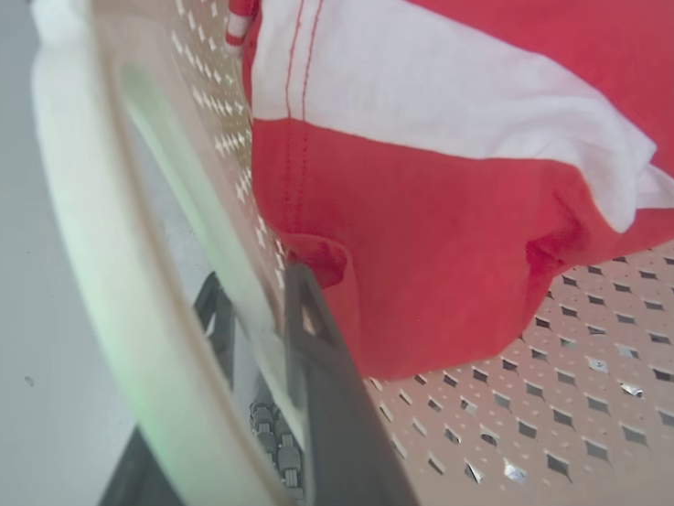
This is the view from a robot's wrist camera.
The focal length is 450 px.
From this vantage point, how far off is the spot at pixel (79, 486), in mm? I'd estimate 514 millimeters.
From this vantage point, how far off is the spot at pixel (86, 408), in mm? I'd estimate 489 millimeters.
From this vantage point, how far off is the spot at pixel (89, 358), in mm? I'd estimate 478 millimeters.
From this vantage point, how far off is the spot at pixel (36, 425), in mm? I'd estimate 484 millimeters.
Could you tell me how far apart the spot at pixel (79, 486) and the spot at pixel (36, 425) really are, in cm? approx 9.8 centimeters
